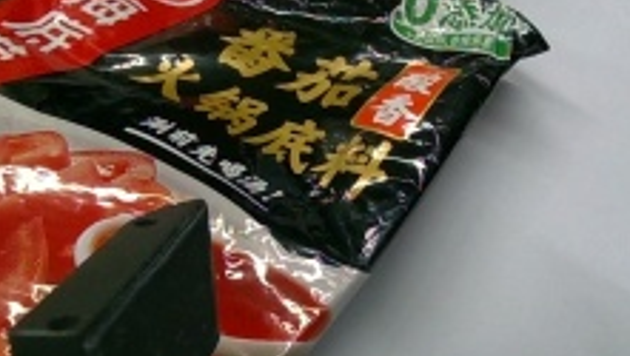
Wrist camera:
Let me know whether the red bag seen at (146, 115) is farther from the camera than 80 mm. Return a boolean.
true
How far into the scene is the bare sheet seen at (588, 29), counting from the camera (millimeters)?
220 mm
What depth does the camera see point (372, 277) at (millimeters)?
159 mm
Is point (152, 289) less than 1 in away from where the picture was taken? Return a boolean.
false
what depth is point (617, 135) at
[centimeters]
18.5 cm
